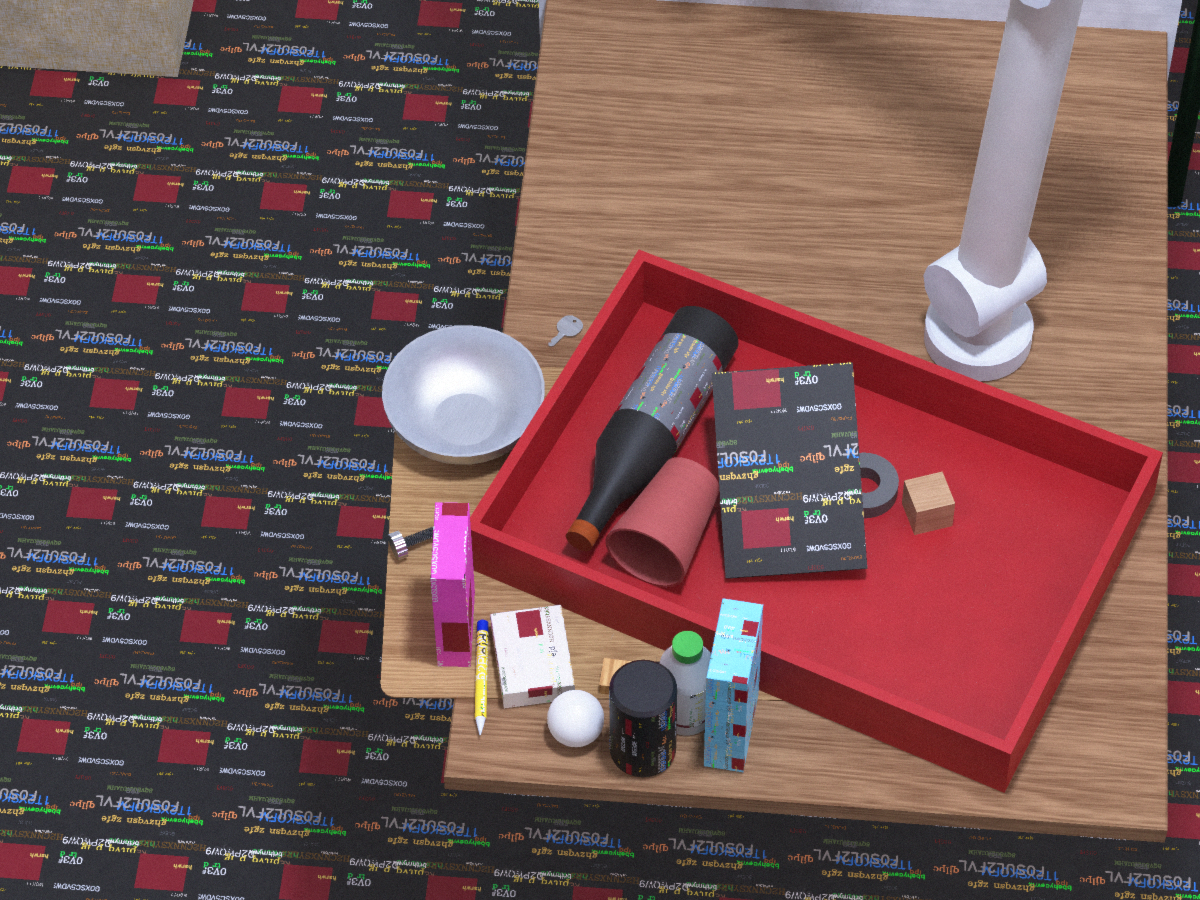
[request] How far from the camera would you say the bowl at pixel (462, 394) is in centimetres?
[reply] 387 centimeters
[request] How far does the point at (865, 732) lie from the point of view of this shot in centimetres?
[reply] 363 centimeters
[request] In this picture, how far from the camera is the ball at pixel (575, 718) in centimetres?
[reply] 358 centimeters
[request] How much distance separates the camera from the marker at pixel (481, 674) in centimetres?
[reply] 366 centimeters
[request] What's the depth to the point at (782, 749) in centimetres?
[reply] 362 centimeters
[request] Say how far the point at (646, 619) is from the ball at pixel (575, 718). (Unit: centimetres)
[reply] 14 centimeters
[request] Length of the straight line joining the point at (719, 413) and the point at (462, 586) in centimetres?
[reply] 36 centimeters
